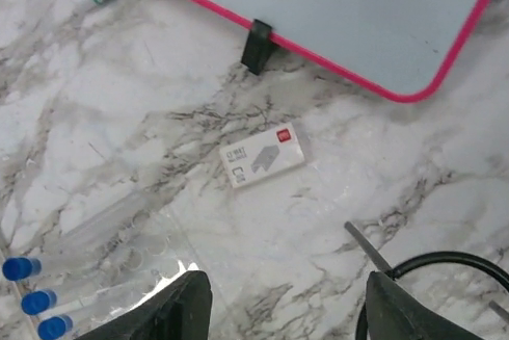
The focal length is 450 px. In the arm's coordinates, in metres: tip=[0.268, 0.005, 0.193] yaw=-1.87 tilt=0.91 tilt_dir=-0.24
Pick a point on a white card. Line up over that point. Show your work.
White card: at (265, 155)
Where the gripper would land: (315, 261)
Offset right in the picture ≈ -0.033 m
Offset up in the picture ≈ 0.074 m
Picture right, in the arm's axes = (cos(yaw), sin(yaw)) = (cos(-1.87), sin(-1.87)) = (-0.295, -0.956)
Picture up, in the arm's axes = (-sin(yaw), cos(yaw)) = (0.956, -0.295)
Move = offset right × picture right + offset up × picture up = -0.033 × (-0.295, -0.956) + 0.074 × (0.956, -0.295) = (0.080, 0.010) m
New position = tip + move = (0.268, 0.005) + (0.080, 0.010) = (0.348, 0.015) m
Length of the move = √(0.080² + 0.010²) = 0.081 m
Lined up to begin with (within 0.02 m)? 0.081 ≥ 0.02, so no
